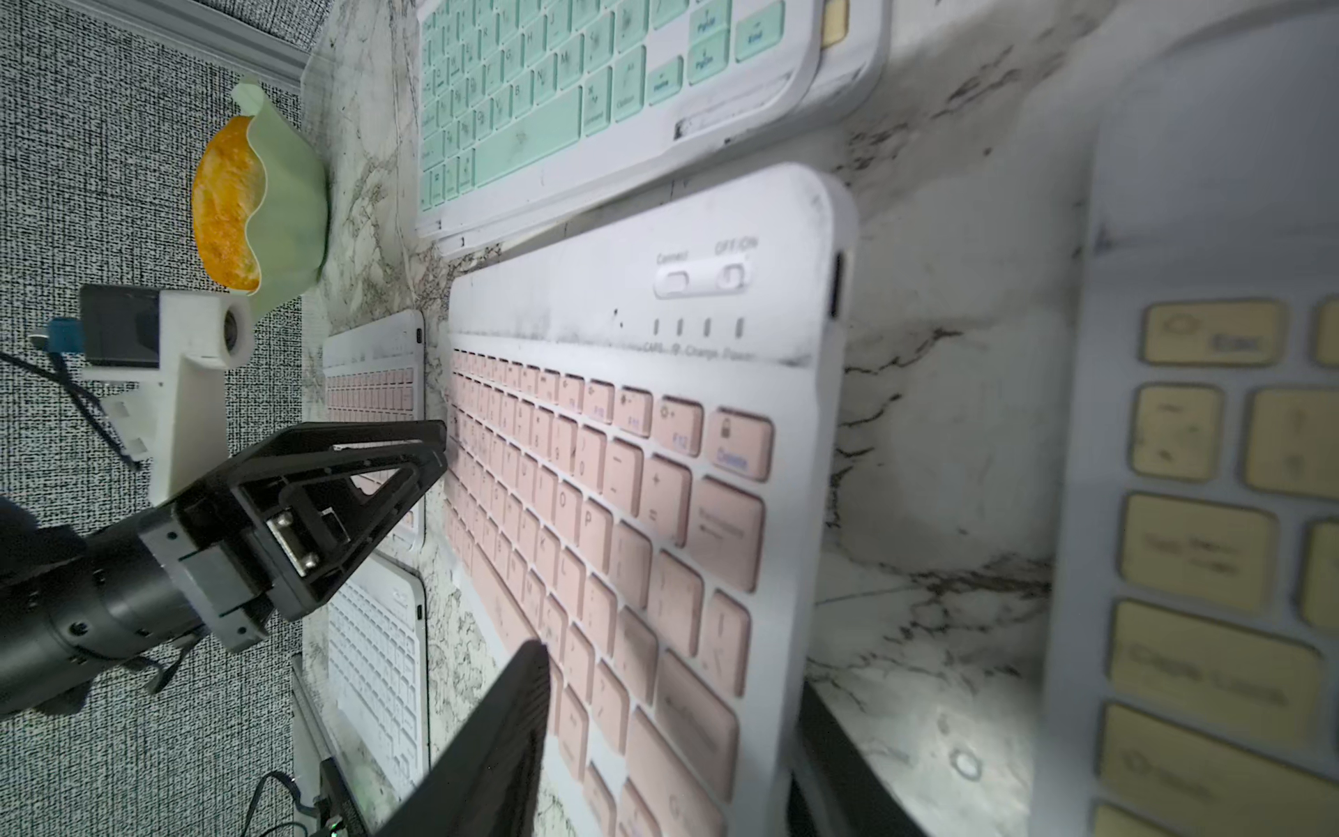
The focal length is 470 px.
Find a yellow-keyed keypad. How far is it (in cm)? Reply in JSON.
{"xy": [1197, 547], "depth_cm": 7.7}
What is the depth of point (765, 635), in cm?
6.9
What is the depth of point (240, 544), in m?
0.187
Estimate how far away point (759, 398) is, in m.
0.072
